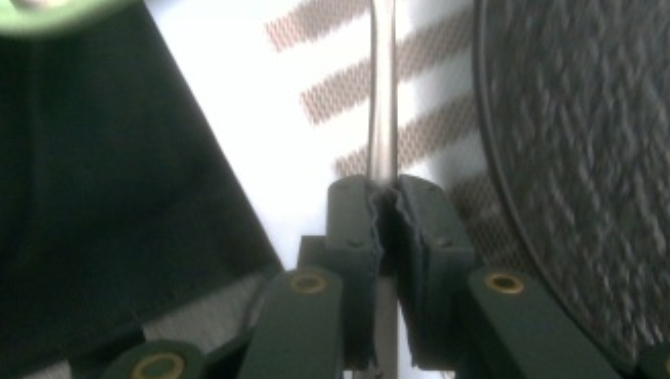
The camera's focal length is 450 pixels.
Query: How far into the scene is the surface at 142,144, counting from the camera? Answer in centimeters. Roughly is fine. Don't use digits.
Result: twenty-one centimetres
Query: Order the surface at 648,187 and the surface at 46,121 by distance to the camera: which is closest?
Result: the surface at 648,187
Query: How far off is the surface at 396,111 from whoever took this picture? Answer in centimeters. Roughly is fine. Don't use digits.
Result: thirteen centimetres
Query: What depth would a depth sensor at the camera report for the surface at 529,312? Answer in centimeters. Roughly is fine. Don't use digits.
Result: six centimetres
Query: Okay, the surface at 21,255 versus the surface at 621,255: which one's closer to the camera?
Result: the surface at 621,255
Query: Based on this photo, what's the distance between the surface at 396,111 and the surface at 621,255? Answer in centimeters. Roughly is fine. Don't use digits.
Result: seven centimetres
